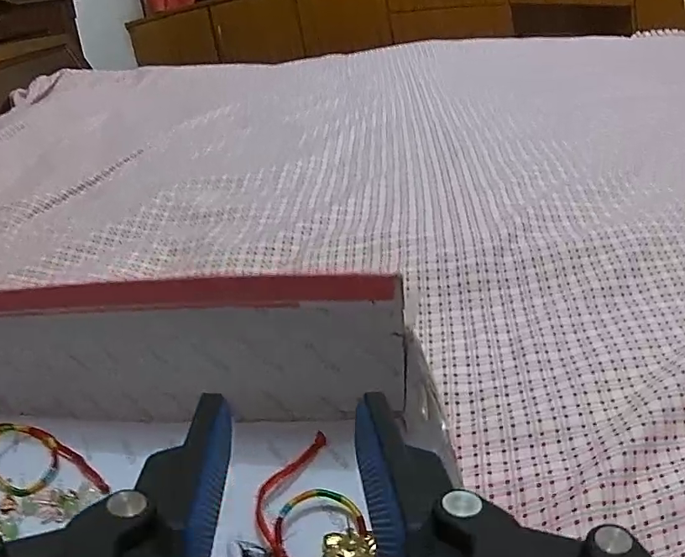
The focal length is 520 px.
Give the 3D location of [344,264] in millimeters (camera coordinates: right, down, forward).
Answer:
(1, -10, 350)

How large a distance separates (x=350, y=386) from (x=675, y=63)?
3.170ft

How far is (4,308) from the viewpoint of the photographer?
222 mm

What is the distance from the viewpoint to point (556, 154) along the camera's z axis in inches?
18.19

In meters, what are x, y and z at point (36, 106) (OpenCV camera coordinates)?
(-0.684, -0.395, 0.974)

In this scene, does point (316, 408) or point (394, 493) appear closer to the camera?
point (394, 493)

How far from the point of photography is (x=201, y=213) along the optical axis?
0.459 meters

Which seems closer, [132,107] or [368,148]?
[368,148]

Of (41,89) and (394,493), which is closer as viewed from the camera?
(394,493)

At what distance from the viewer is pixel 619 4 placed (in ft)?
5.679

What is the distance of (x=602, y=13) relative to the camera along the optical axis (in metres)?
1.802

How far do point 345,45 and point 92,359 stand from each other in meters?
2.005

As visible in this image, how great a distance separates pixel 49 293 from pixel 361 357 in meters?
0.147

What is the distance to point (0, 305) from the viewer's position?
8.71 inches

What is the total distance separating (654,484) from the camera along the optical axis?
0.552 ft

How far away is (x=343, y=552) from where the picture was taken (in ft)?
0.572

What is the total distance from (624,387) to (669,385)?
24 millimetres

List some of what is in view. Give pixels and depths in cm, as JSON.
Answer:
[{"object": "bedspread", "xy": [624, 241], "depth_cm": 31.5}]
